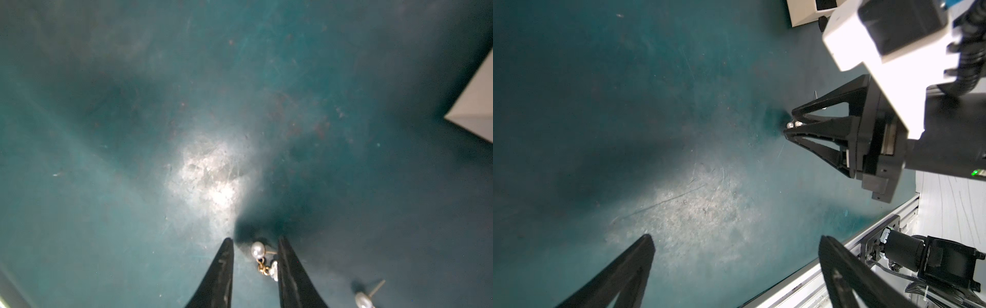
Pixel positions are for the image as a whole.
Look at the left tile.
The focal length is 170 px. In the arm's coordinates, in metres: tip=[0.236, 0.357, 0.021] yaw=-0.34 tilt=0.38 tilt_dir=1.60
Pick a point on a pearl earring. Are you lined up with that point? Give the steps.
Pearl earring: pixel (258, 249)
Going straight down, the gripper lands at: (258, 239)
Offset right in the picture ≈ 0.000 m
Offset up in the picture ≈ -0.004 m
Picture right, in the arm's axes = (cos(yaw), sin(yaw)) = (cos(-0.34), sin(-0.34)) = (0.943, -0.333)
Picture up, in the arm's axes = (-sin(yaw), cos(yaw)) = (0.333, 0.943)
Move = offset right × picture right + offset up × picture up = 0.000 × (0.943, -0.333) + (-0.004) × (0.333, 0.943) = (-0.001, -0.004) m
Target = tip + move = (0.236, 0.357) + (-0.001, -0.004) = (0.235, 0.353) m
Distance to move = √((-0.001)² + (-0.004)²) = 0.004 m
Lined up (within 0.02 m)? 0.004 < 0.02, so yes
